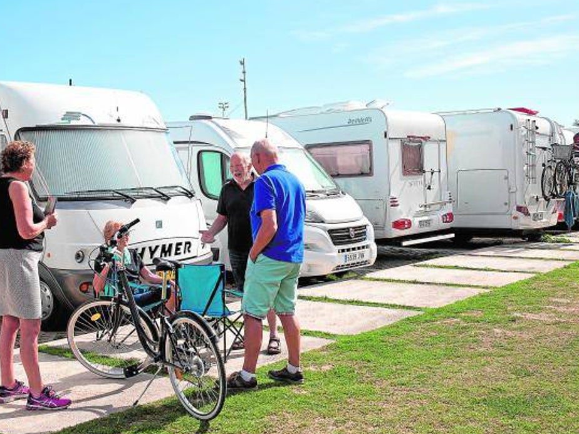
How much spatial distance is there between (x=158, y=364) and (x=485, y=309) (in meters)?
4.22

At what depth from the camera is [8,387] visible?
5622mm

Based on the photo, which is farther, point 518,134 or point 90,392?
point 518,134

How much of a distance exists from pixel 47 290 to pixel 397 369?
4.02 m

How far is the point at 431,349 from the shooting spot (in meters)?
6.91

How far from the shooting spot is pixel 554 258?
13.9 meters

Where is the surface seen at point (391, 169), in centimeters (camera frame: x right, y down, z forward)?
(180, -84, 1357)

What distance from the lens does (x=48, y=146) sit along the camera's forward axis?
8.47 meters

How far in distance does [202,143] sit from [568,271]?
5983 millimetres

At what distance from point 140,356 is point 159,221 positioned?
2049 millimetres

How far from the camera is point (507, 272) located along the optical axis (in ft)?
40.0

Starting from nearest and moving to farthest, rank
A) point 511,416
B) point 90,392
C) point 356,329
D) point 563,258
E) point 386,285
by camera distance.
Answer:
point 511,416
point 90,392
point 356,329
point 386,285
point 563,258

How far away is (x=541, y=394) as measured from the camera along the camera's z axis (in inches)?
215

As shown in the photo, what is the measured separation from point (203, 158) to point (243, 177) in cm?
474

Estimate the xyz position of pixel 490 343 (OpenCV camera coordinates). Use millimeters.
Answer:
(1861, 1169, 7081)

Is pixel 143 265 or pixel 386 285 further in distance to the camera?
pixel 386 285

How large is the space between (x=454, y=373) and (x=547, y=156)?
12.6 meters

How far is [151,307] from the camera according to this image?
5.97 meters

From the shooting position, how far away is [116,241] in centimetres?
624

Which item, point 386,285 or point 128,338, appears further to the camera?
point 386,285

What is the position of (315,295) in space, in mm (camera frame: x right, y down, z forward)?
(345, 1038, 10197)

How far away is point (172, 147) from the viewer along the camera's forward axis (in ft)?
31.4

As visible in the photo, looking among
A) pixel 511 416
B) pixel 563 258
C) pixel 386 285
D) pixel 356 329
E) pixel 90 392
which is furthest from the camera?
pixel 563 258
